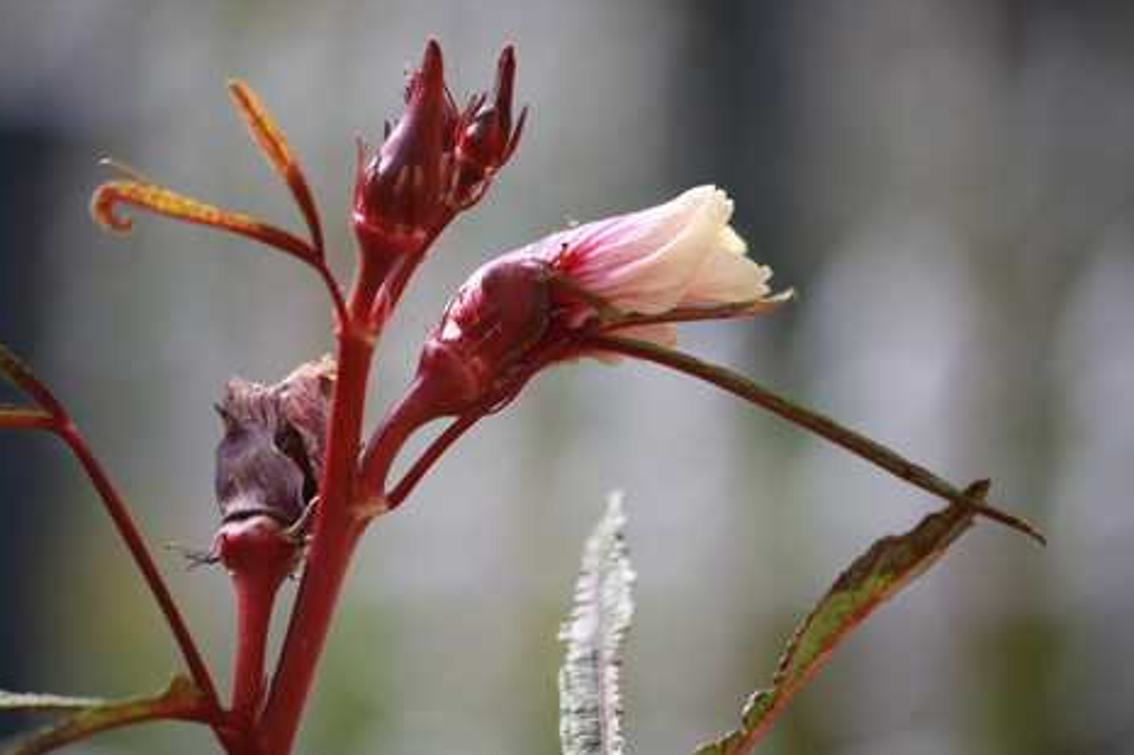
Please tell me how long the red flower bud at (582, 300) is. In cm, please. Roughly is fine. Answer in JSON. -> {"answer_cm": 7}
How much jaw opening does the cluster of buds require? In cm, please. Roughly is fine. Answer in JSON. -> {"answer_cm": 2}
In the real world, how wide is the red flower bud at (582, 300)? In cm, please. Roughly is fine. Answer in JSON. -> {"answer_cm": 2}
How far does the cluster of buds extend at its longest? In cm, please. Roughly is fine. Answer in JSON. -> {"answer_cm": 5}
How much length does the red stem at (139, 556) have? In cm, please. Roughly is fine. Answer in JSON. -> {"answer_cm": 6}
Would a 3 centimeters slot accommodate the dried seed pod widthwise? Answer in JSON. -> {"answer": true}
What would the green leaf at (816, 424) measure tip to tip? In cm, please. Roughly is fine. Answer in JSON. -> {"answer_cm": 8}
